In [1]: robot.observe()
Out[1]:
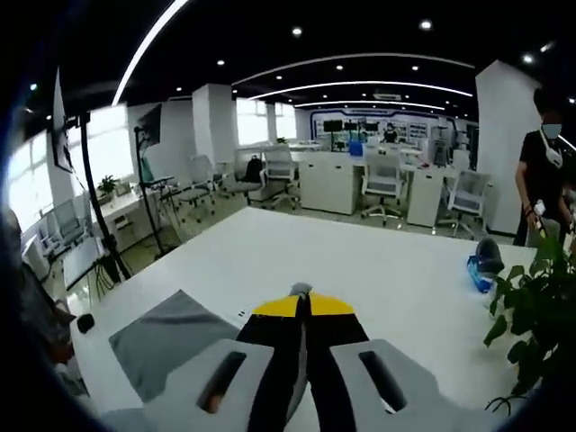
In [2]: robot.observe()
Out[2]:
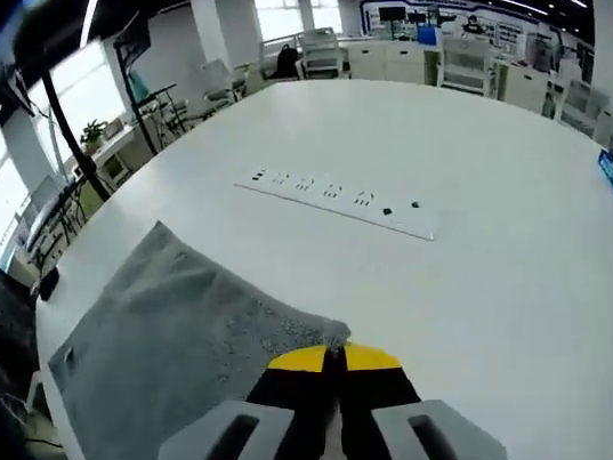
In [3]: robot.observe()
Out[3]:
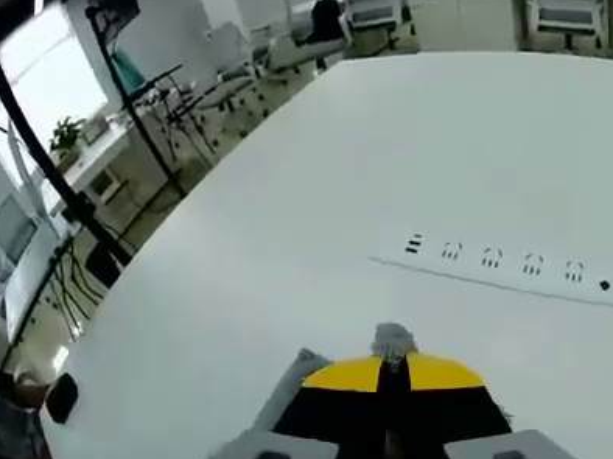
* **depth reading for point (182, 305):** 0.43 meters
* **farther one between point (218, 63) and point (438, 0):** Point (218, 63)
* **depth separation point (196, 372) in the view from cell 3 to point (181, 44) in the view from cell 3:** 3.54 meters
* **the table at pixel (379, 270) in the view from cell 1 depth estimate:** 0.55 meters
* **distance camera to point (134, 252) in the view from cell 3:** 2.30 meters
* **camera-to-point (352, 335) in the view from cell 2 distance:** 0.17 meters
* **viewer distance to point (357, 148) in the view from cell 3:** 0.51 meters
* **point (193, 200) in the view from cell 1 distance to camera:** 2.58 meters
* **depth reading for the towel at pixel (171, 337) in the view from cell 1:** 0.32 meters
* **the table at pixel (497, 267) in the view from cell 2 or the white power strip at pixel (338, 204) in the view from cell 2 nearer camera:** The table
